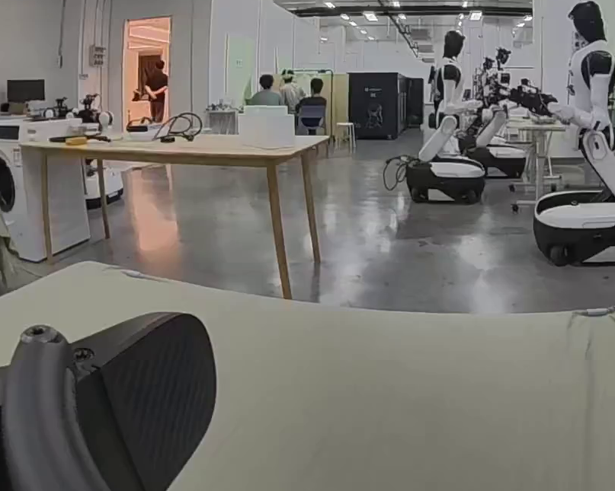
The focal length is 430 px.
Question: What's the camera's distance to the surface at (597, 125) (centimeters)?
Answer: 183.9 centimeters

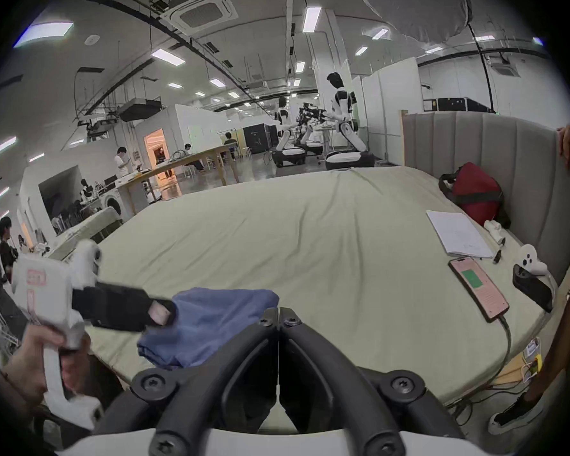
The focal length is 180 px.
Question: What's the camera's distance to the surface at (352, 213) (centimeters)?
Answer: 53.0 centimeters

